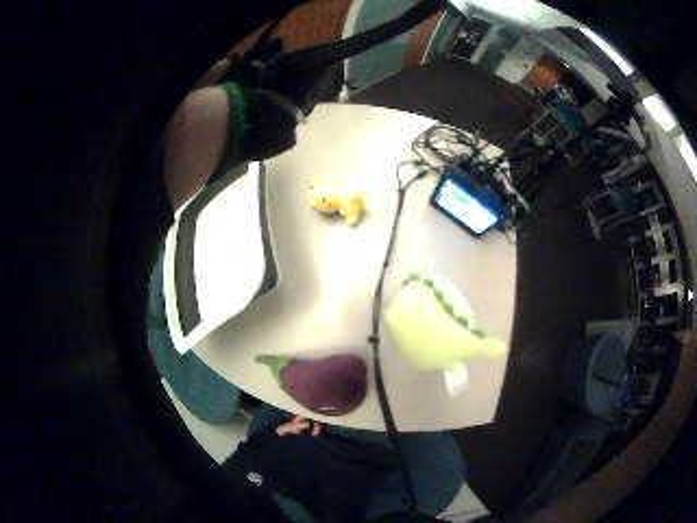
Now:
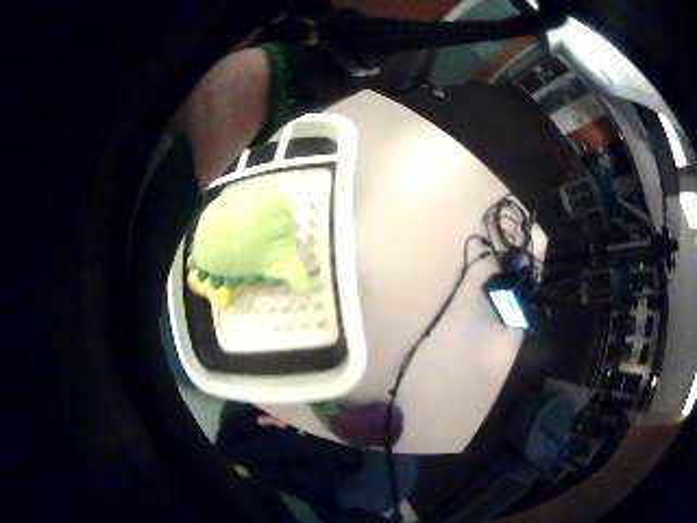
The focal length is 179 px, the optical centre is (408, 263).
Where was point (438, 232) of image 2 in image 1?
[366, 164]
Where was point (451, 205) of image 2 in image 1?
[375, 142]
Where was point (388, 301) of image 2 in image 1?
[328, 233]
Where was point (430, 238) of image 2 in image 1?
[358, 170]
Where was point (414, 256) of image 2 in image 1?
[346, 187]
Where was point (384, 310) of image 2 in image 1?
[325, 243]
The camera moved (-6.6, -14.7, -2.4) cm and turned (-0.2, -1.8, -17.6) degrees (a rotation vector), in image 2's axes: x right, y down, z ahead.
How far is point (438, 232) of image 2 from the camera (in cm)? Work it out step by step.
Match in image 1: (366, 164)
Lens distortion: too large to triangulate
Depth ≈ 32.8 cm
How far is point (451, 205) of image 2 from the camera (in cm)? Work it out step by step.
Match in image 1: (375, 142)
Lens distortion: too large to triangulate
Depth ≈ 34.0 cm
